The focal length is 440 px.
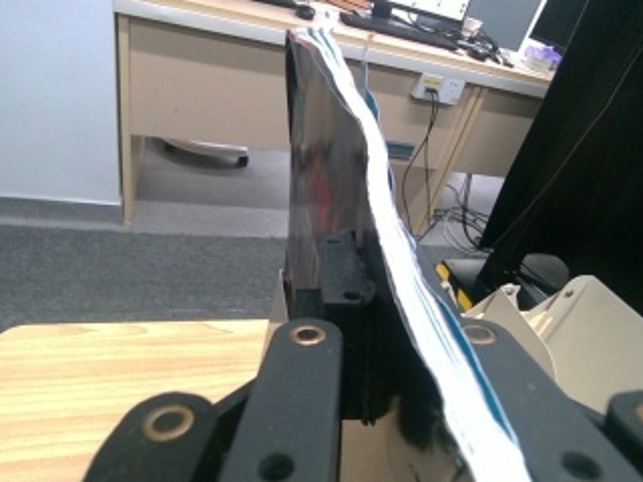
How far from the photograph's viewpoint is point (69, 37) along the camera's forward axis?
119.3 cm

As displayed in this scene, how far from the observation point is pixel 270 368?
6.5 centimetres

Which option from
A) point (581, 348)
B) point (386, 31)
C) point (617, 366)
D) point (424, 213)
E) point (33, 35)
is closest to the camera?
point (617, 366)

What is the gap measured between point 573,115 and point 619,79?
15.6 centimetres

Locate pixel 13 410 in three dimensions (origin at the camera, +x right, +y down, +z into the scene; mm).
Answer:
(-249, 137, 348)

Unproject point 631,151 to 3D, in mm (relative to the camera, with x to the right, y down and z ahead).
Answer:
(990, -285, 1383)

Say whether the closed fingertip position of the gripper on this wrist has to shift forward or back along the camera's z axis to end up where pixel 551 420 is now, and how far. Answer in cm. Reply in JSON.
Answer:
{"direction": "back", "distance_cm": 5.9}

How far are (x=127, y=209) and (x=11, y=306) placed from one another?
50.2cm

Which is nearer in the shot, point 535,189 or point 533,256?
point 535,189

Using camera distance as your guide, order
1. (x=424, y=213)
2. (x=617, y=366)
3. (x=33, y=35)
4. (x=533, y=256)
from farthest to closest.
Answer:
(x=424, y=213)
(x=533, y=256)
(x=33, y=35)
(x=617, y=366)

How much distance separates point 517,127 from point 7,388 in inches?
71.09

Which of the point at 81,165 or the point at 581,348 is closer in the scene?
the point at 581,348

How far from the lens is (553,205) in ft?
4.915

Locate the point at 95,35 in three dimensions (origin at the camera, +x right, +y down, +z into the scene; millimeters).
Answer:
(-629, -573, 1203)

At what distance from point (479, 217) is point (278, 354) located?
2236 millimetres

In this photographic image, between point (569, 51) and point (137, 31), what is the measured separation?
4.112 ft

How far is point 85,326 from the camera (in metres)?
0.429

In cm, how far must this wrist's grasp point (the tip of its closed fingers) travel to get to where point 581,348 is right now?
38.7

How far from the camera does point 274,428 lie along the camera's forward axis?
54 millimetres

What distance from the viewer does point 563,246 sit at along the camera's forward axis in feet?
5.321

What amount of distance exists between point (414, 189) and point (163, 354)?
1542 mm

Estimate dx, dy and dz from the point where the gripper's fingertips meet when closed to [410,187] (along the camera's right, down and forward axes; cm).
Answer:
(36.3, -22.9, 170.7)

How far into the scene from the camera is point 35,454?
0.326m

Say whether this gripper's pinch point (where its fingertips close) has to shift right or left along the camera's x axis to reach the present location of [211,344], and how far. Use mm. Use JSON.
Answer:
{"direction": "left", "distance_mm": 122}

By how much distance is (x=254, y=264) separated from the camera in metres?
1.570

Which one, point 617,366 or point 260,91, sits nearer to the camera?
point 617,366

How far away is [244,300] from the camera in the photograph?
1421mm
